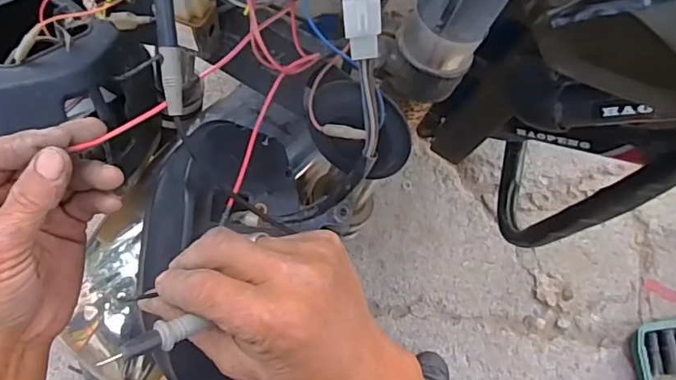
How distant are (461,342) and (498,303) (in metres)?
0.102

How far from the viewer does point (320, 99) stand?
32.5 cm

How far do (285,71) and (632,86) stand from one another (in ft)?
0.528

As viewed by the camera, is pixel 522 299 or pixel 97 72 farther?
pixel 522 299

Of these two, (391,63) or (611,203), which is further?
(611,203)

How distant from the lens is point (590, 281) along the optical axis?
1035mm

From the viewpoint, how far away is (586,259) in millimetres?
1043

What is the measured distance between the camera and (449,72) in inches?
12.95

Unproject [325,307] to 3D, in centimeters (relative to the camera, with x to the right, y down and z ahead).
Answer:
(-0.7, 5.5, 23.8)

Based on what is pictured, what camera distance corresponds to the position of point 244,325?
0.740 ft

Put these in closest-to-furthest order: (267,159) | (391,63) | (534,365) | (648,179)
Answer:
(391,63) → (267,159) → (648,179) → (534,365)

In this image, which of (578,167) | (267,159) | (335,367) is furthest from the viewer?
(578,167)

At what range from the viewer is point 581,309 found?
101.5 cm

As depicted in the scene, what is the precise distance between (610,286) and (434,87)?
867 mm

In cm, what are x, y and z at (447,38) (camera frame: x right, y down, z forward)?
(5.7, -8.1, 30.4)

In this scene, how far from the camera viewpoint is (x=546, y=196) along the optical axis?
1.063m

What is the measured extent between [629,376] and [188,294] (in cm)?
100.2

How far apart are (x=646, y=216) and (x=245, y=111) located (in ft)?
2.932

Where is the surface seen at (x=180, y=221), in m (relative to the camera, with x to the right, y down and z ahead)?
(-0.109, 0.022, 0.342)

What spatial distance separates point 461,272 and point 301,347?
80.9 centimetres

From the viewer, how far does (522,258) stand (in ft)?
3.370

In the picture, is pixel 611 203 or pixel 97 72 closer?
pixel 97 72

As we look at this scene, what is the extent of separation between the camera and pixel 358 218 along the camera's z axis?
473mm
